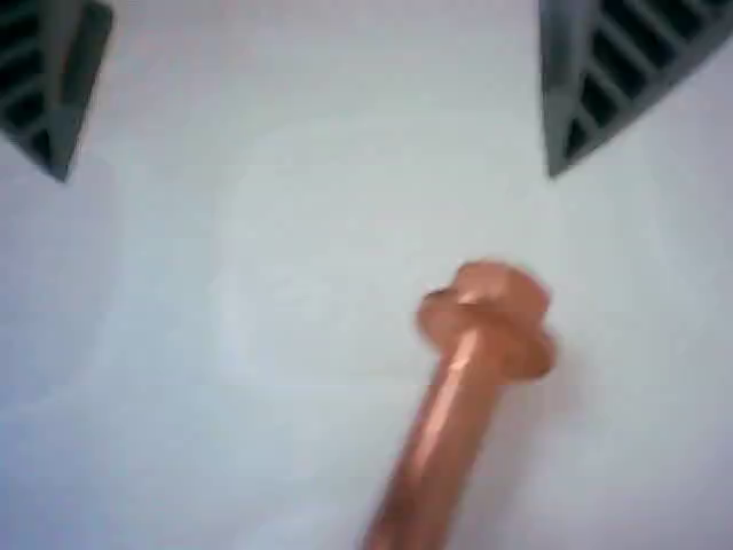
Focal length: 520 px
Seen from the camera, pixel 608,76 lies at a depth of 2.8 in.
